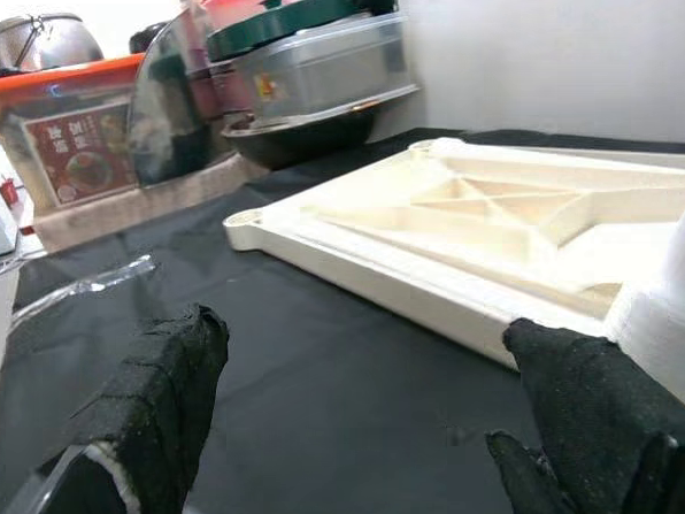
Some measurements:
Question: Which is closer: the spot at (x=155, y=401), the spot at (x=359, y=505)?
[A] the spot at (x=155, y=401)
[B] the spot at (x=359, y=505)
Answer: [A]

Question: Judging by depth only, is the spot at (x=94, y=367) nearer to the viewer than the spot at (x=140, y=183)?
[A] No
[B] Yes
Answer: [B]

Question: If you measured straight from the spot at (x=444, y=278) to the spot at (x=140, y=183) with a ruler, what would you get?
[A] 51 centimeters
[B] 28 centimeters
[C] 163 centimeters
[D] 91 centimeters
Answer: [D]

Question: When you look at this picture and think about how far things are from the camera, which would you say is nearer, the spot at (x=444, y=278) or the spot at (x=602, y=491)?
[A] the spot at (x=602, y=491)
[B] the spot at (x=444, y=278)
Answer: [A]

